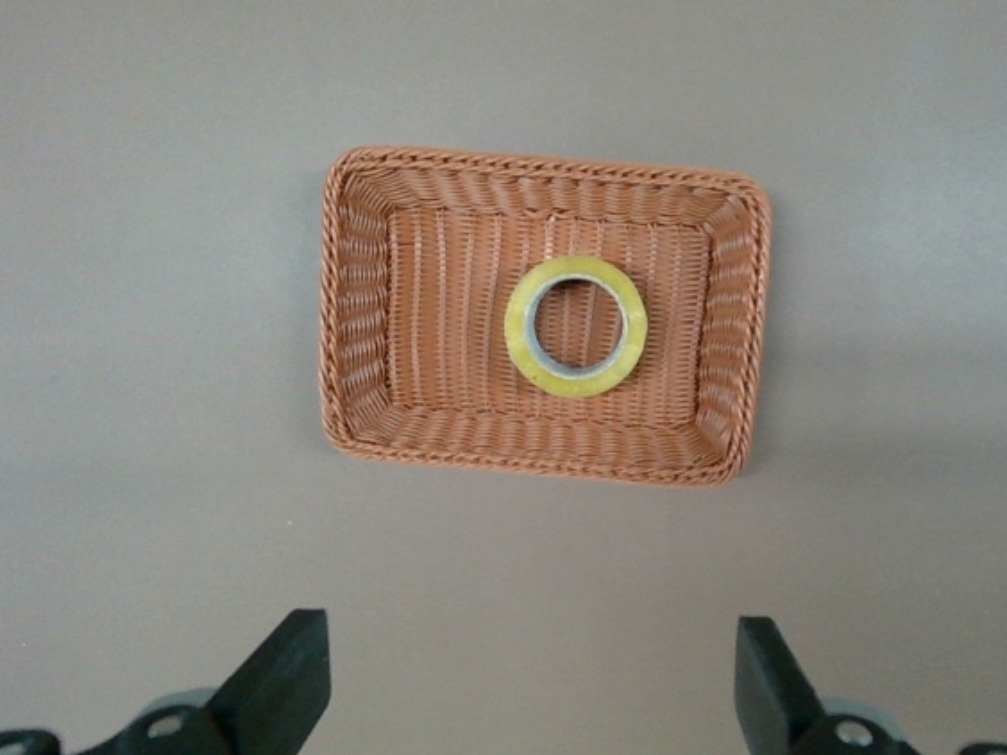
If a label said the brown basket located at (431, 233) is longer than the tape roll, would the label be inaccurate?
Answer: No.
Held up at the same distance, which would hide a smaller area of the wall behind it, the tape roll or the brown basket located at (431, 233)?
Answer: The tape roll.
